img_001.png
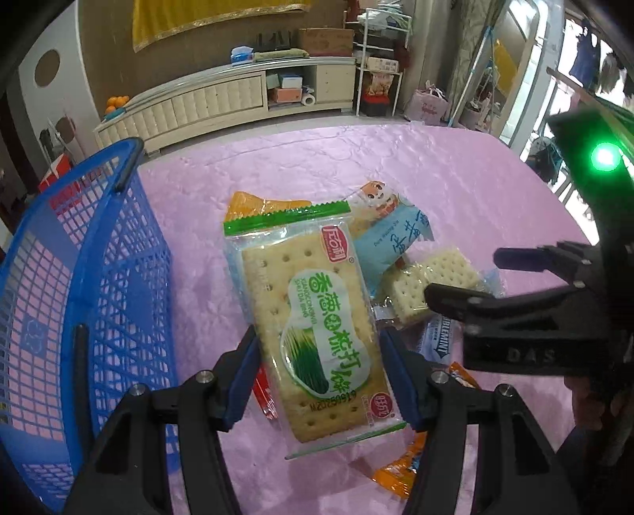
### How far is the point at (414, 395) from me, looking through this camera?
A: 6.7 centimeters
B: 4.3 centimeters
A

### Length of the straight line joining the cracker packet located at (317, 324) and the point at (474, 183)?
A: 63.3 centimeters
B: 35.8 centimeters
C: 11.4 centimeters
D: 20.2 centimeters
B

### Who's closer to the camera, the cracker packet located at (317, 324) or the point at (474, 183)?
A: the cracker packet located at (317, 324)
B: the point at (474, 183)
A

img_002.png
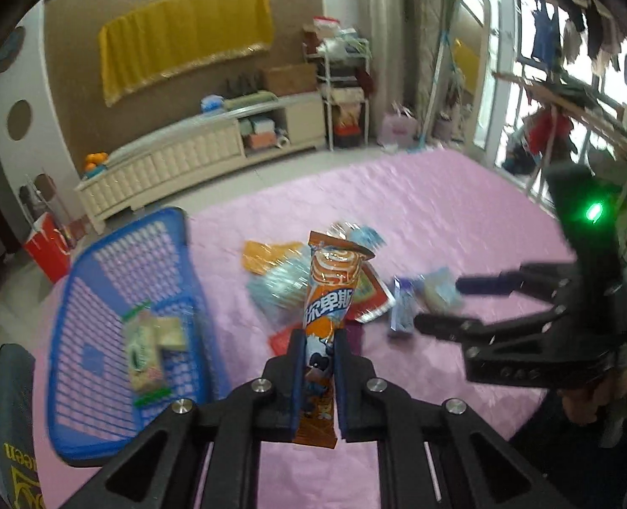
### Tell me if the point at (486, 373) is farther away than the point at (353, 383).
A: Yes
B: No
A

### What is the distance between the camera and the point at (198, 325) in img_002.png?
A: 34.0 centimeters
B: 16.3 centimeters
B

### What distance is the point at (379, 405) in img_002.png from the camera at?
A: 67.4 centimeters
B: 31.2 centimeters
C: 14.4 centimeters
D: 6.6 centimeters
D

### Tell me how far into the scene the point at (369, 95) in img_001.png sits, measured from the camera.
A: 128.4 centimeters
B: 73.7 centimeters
A

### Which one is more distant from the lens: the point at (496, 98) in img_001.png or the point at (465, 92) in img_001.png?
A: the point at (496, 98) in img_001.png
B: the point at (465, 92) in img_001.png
A

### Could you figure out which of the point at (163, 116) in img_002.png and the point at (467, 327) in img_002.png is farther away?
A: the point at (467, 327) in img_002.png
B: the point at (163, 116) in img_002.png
B

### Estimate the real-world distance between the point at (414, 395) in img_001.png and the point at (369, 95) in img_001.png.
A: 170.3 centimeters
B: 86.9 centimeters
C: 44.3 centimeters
A

